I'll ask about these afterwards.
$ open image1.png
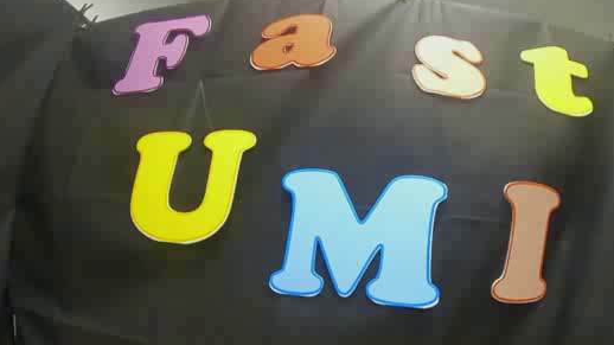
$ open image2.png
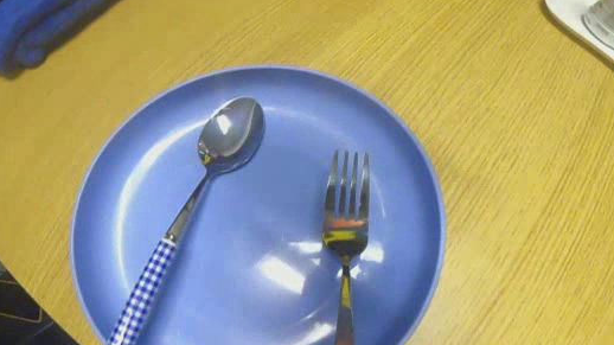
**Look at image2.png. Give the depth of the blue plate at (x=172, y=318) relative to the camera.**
18 cm

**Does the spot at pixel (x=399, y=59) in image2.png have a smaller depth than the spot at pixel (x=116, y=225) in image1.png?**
yes

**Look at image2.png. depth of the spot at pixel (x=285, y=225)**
21 cm

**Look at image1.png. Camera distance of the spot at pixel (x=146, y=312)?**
83 cm

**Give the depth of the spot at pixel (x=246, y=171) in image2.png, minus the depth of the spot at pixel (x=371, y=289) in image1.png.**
-55 cm

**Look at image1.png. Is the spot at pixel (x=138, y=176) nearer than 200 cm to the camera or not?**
yes

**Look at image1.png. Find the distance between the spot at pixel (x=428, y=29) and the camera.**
102 cm

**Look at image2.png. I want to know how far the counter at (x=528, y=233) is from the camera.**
21 cm

